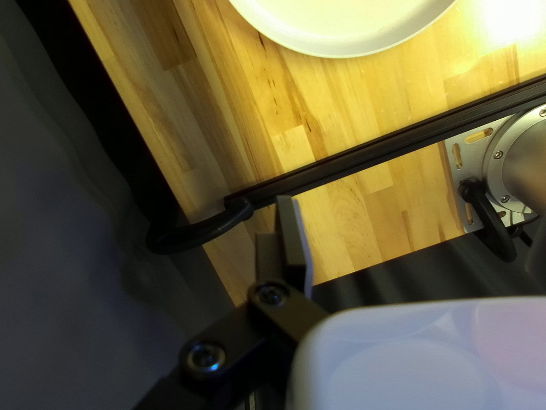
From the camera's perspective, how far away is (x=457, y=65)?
1.407 feet

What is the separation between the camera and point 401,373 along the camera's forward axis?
2.70 inches

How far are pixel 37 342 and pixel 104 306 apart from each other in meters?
0.086

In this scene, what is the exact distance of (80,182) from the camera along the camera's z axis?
0.465m

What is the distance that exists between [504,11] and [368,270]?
29.5cm

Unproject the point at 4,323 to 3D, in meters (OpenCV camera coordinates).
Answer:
(-0.203, 0.089, 0.309)

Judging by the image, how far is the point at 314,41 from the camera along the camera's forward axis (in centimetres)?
39.9

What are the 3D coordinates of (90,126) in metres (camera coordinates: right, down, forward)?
(-0.194, -0.083, 0.446)

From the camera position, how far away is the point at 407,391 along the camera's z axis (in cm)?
6.6

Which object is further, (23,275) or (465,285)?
(465,285)

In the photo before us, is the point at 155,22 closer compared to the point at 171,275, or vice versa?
the point at 155,22

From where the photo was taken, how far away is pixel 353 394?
6.6 cm

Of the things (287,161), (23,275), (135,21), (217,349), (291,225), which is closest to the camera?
(217,349)

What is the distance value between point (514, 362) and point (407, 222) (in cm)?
44.8

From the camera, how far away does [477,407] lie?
6.3 cm

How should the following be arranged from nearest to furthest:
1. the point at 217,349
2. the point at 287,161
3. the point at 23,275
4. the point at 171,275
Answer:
the point at 217,349 < the point at 23,275 < the point at 287,161 < the point at 171,275

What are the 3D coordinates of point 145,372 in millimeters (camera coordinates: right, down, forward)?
(-131, 171, 429)

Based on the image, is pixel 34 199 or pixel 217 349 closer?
pixel 217 349

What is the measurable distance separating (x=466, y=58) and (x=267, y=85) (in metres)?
0.189

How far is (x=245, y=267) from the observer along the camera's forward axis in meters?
0.511

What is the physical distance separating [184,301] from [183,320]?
0.076 ft

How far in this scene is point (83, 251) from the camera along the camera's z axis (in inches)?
16.40

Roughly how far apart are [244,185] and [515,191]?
280 millimetres
